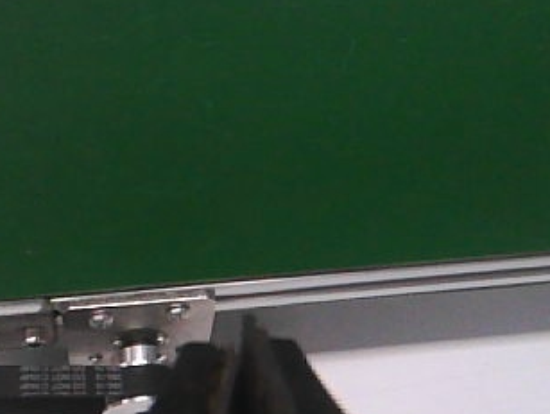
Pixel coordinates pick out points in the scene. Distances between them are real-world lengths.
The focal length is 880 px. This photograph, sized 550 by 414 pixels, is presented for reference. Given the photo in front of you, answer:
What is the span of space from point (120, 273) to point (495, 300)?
0.475 ft

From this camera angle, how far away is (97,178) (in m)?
0.296

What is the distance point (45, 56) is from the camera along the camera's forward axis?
0.319 m

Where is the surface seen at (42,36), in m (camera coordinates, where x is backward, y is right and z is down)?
(-0.324, -0.087, -0.063)

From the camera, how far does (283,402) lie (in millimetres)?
98

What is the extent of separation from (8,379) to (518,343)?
0.650 feet

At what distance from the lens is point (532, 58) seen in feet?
1.113

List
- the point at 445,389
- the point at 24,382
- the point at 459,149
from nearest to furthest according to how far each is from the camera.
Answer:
the point at 24,382 < the point at 459,149 < the point at 445,389

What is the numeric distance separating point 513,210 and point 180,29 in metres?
0.139

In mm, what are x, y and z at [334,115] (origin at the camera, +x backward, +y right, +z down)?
(-318, 21, -33)

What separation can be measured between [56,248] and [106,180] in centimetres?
3.0

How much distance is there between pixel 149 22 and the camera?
13.07 inches

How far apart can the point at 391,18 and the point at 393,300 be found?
111mm

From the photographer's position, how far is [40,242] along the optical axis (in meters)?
0.281

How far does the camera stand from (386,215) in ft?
0.979

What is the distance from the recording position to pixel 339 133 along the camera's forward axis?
12.37 inches

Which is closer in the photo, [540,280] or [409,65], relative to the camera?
[540,280]

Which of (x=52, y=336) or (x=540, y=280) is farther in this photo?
(x=540, y=280)

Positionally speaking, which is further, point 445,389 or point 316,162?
point 445,389

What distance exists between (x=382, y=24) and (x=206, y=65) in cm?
7.1

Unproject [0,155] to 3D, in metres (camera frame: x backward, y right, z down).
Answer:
(-0.296, -0.094, -0.018)

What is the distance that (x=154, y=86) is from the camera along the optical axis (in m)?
0.317

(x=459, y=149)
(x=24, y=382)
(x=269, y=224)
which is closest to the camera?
(x=24, y=382)
